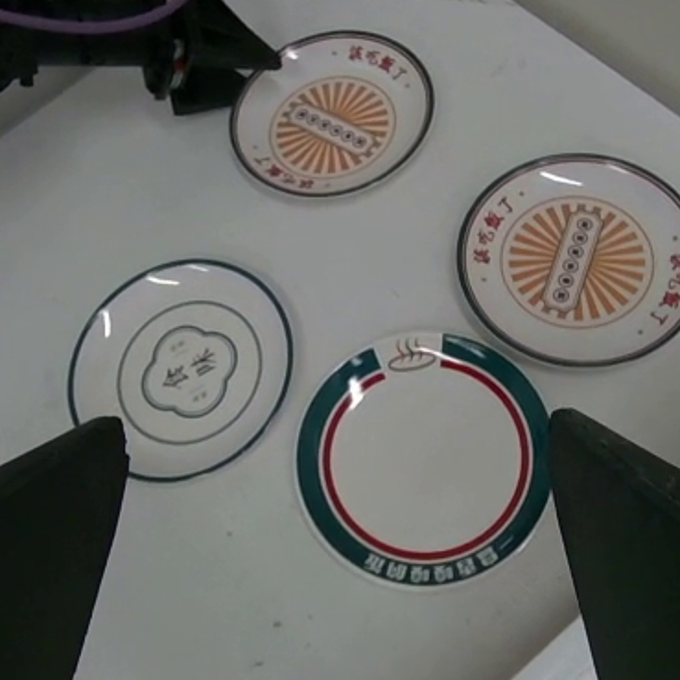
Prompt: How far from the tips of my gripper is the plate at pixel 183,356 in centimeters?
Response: 44.0

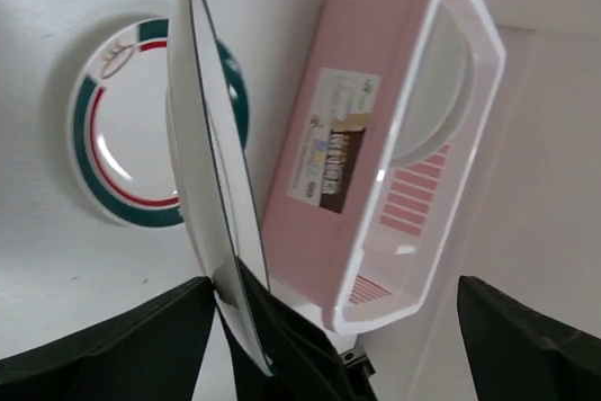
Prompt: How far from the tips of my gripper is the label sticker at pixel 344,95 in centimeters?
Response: 36.7

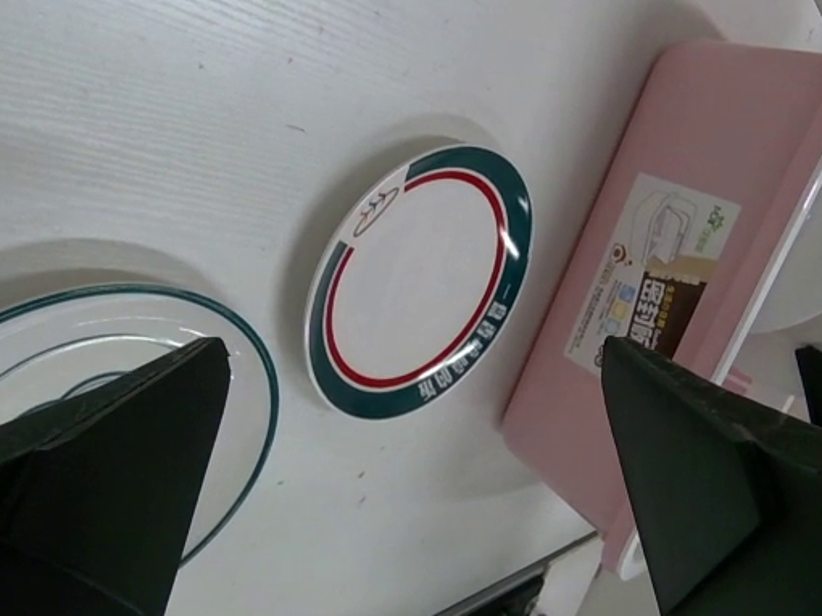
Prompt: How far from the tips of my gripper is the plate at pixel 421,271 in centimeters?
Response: 23.0

